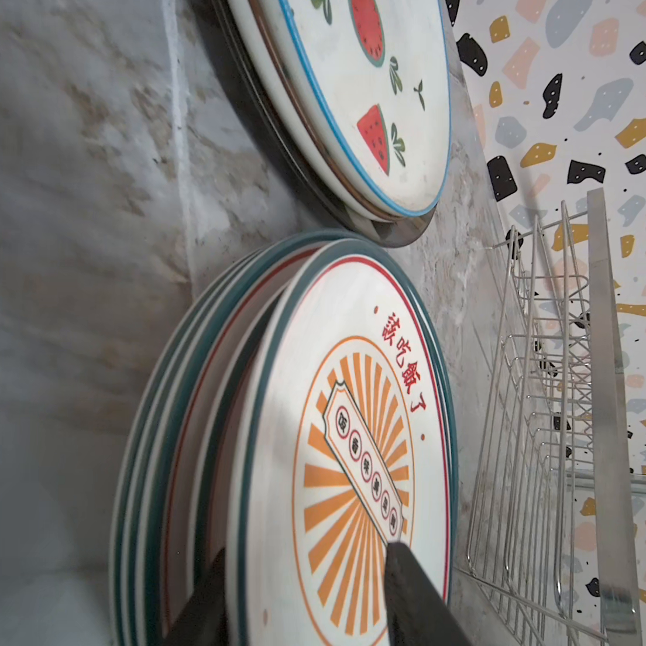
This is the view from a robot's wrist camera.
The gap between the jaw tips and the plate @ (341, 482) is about 47 mm.
